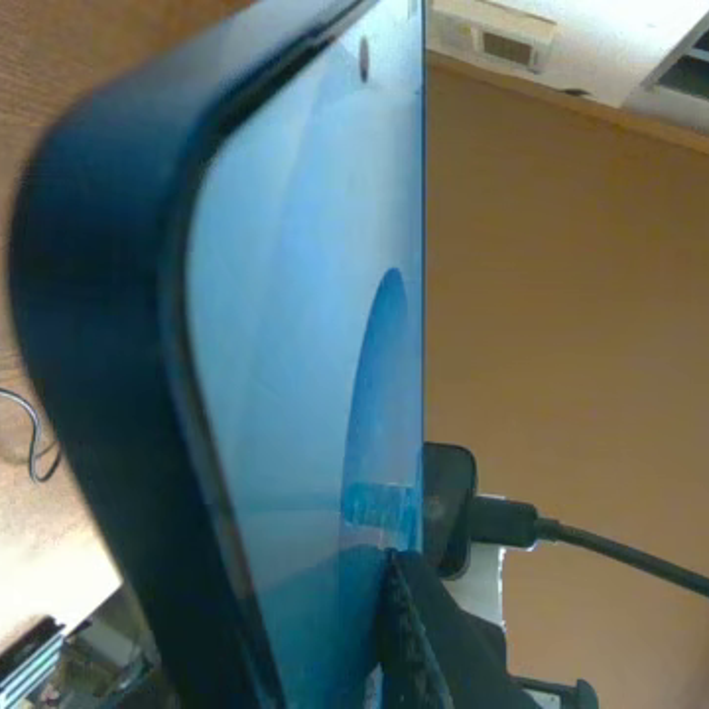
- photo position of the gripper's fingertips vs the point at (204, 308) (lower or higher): lower
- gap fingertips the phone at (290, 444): 0.04 metres
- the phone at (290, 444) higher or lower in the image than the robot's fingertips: higher
